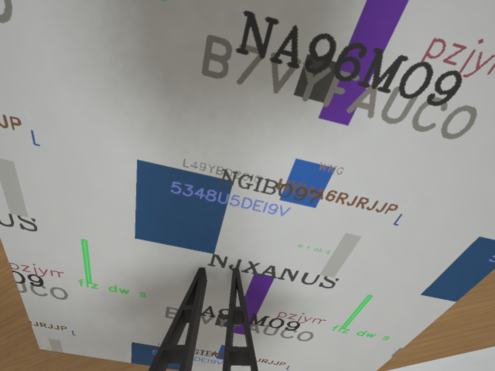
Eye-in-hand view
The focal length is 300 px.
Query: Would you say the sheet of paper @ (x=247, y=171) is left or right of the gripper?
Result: right
